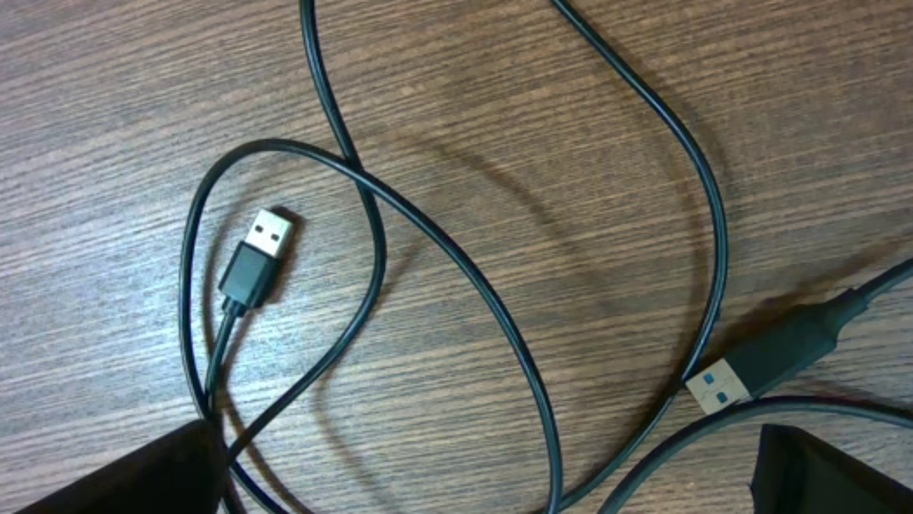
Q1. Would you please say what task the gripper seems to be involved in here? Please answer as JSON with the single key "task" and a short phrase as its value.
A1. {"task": "handling or sorting cables on a table"}

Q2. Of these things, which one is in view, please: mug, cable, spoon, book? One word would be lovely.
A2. Cable

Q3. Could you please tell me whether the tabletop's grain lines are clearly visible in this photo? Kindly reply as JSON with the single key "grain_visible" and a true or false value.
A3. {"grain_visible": true}

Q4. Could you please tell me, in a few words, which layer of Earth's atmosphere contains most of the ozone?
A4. The stratosphere

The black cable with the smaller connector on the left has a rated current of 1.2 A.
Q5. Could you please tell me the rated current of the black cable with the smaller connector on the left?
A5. Its rated current is 1.2 A.

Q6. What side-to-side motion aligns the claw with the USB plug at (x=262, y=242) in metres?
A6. left: 0.075

